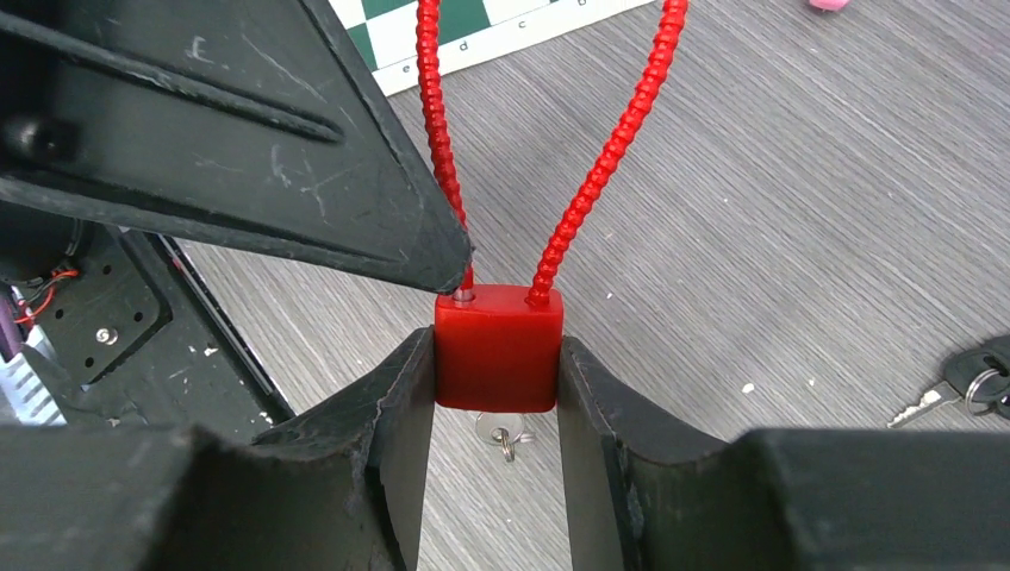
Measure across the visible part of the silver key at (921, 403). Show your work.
Physical span ~ 2.8 cm
Edges: (896, 415), (954, 389)
Span in pixels = sqrt((954 - 896)**2 + (415 - 389)**2) = 64 px
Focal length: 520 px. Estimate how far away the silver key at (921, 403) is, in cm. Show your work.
Depth = focal length * physical span / span in pixels = 520 * 2.8 / 64 = 22.8 cm
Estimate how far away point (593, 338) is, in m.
0.268
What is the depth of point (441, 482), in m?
0.267
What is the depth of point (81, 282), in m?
0.315
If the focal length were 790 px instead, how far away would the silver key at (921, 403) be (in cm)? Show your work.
Depth = focal length * physical span / span in pixels = 790 * 2.8 / 64 = 34.6 cm
